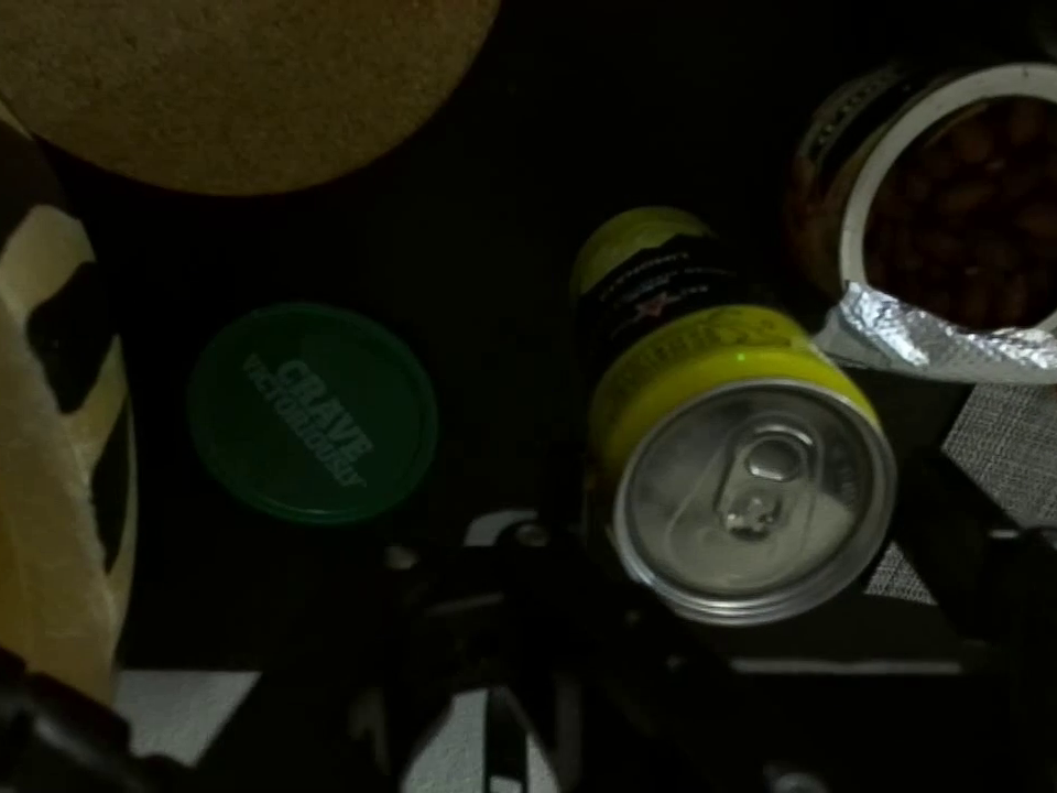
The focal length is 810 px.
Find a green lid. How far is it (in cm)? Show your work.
Pixel: (313, 413)
Endpoints: (186, 414), (437, 414)
Size in pixels = 437 − 186 = 251 px
Actual size ≈ 8.8 cm
Depth = focal length × actual size / size in pixels = 810 × 8.8 / 251 = 28.4 cm
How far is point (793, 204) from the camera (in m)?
0.254
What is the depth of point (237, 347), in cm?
27.8
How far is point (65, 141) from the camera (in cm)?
24.1
